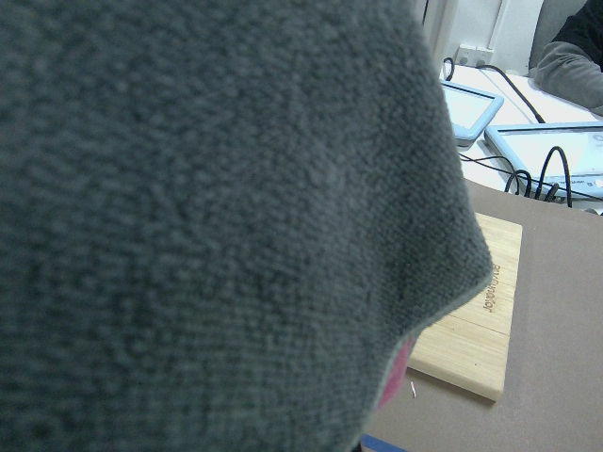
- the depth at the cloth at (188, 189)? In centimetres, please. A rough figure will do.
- Approximately 9 cm
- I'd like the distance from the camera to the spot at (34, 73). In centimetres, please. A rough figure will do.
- Approximately 7 cm
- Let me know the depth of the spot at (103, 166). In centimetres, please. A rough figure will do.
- Approximately 8 cm
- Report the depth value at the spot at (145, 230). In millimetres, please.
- Approximately 84 mm
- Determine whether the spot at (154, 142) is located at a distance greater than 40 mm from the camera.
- Yes
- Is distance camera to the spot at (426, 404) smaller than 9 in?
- No
